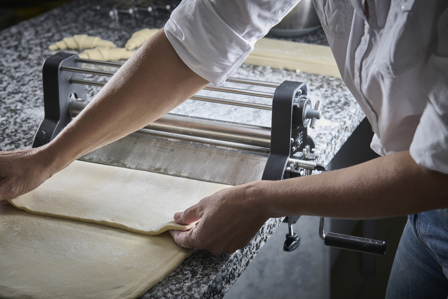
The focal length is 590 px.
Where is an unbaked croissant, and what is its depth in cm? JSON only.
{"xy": [80, 43], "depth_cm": 124.3}
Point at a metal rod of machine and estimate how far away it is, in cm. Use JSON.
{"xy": [228, 79], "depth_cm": 88.7}
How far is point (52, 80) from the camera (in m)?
0.87
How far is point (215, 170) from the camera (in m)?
0.82
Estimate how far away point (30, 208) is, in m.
0.75
